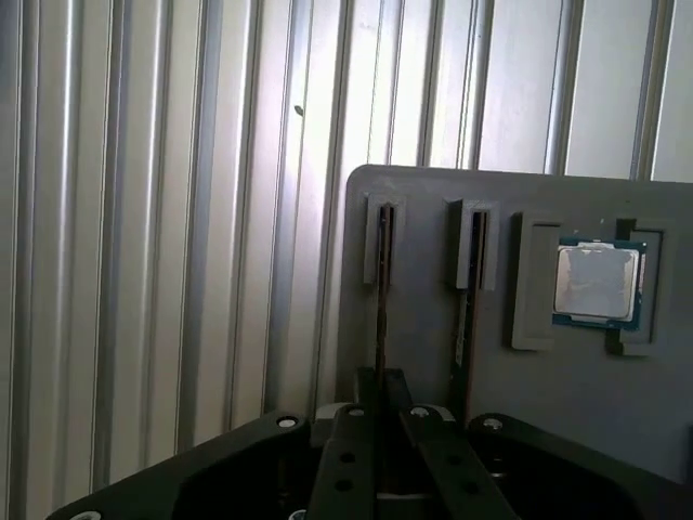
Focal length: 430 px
Input: What's the z-distance of pixel (207,362) from the camera?
(a) 20 cm (b) 130 cm (c) 70 cm (d) 37 cm
Output: (a) 20 cm
Input: What's the z-distance of pixel (275,115) from the camera?
(a) 19 cm (b) 11 cm
Output: (a) 19 cm
Input: What's the z-distance of pixel (149,333) from the camera?
(a) 56 cm (b) 33 cm (c) 94 cm (d) 20 cm
Output: (d) 20 cm
Input: What's the z-distance of pixel (143,402) from the camera?
(a) 77 cm (b) 20 cm (c) 49 cm (d) 31 cm
Output: (b) 20 cm
Input: What's the z-distance of pixel (573,187) from the camera?
(a) 58 cm (b) 40 cm (c) 27 cm (d) 18 cm
Output: (d) 18 cm
Input: What's the z-distance of pixel (191,153) from the camera?
(a) 2 cm (b) 5 cm (c) 9 cm (d) 19 cm
Output: (d) 19 cm
Input: Based on this photo, what's the distance between pixel (275,115) and pixel (207,362)?
(a) 12 cm (b) 22 cm
Output: (a) 12 cm
